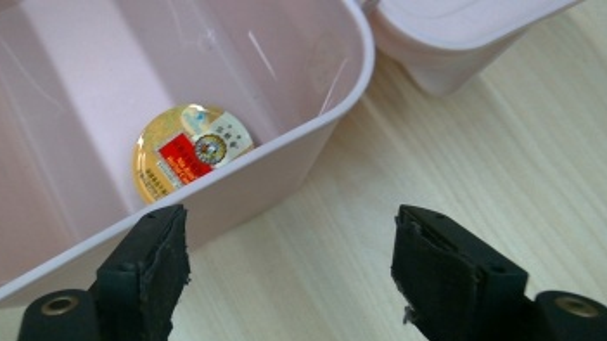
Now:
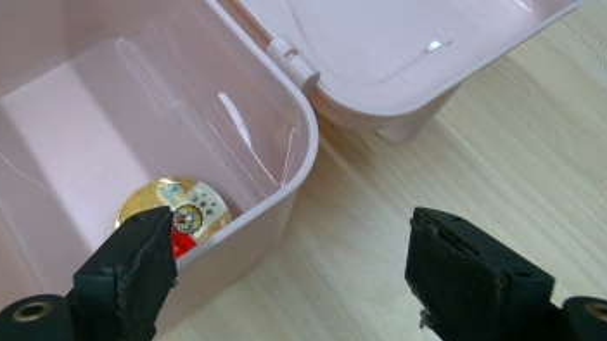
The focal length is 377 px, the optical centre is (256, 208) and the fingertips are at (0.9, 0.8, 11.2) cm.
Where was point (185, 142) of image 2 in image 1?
[214, 71]
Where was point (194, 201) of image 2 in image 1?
[219, 132]
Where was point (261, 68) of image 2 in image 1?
out of view
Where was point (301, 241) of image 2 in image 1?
[322, 187]
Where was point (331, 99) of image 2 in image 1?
[390, 24]
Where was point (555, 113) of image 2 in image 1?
out of view
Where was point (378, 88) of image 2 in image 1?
[440, 22]
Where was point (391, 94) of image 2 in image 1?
[453, 29]
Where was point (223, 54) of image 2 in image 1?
out of view
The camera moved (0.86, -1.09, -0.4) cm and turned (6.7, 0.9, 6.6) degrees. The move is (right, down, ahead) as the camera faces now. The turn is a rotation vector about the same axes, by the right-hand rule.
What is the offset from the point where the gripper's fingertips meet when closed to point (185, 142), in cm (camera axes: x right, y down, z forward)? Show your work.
Same point in image 1: (214, 71)
Lens distortion: small
With the camera's turn undone = (214, 71) rotated by (-6.7, -0.9, -6.6) degrees = (197, 125)
Disparity in y = 125 - 142 = -17 px
Pixels from centre = 125 - 208 = -83 px
Depth = (focal length × move down - pixels from centre × move ahead) / disparity = (377 × (-1.09) - (-83) × (-0.4)) / (-17) = (-410.93 - 33.2) / (-17) = -444.13 / (-17) = 26.1 cm
Right of the camera = (x - centre x) × depth / focal length = (185 - 256) × 26.1 / 377 = -4.9 cm
Down from the camera = (y - centre y) × depth / focal length = (142 - 208) × 26.1 / 377 = -4.6 cm
Offset = (right, down, depth) - fingertips = (-4.9, -4.6, 26.1) - (0.9, 0.8, 11.2) = (-5.8, -5.4, 14.9) cm
Between the fingers? no
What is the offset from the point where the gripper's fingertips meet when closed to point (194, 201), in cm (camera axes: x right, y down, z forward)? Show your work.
Same point in image 1: (219, 132)
Lens distortion: small
With the camera's turn undone = (219, 132) rotated by (-6.7, -0.9, -6.6) degrees = (208, 182)
Disparity in y = 182 - 201 = -19 px
Pixels from centre = 182 - 208 = -26 px
Depth = (focal length × move down - pixels from centre × move ahead) / disparity = (377 × (-1.09) - (-26) × (-0.4)) / (-19) = (-410.93 - 10.4) / (-19) = -421.33 / (-19) = 22.2 cm
Right of the camera = (x - centre x) × depth / focal length = (194 - 256) × 22.2 / 377 = -3.7 cm
Down from the camera = (y - centre y) × depth / focal length = (201 - 208) × 22.2 / 377 = -0.4 cm
Offset = (right, down, depth) - fingertips = (-3.7, -0.4, 22.2) - (0.9, 0.8, 11.2) = (-4.6, -1.2, 11.0) cm
Between the fingers? no
